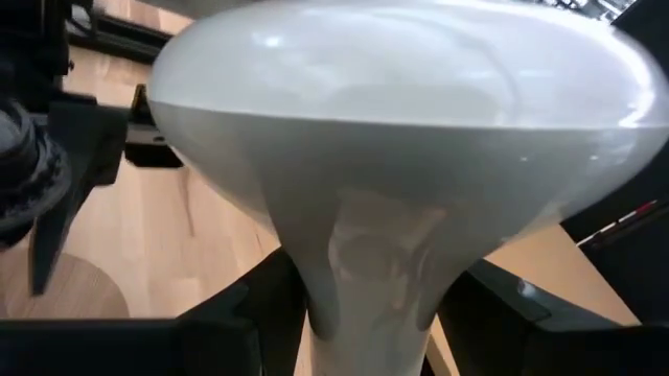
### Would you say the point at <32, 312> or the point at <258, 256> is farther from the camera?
point at <258, 256>

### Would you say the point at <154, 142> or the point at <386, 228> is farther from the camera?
point at <154, 142>

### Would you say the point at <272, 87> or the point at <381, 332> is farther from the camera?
point at <381, 332>

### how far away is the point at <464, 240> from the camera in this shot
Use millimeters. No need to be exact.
63

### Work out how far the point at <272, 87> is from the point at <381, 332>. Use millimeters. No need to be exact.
59

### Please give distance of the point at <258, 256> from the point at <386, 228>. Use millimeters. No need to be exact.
344

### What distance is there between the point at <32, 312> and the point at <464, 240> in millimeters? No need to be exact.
320

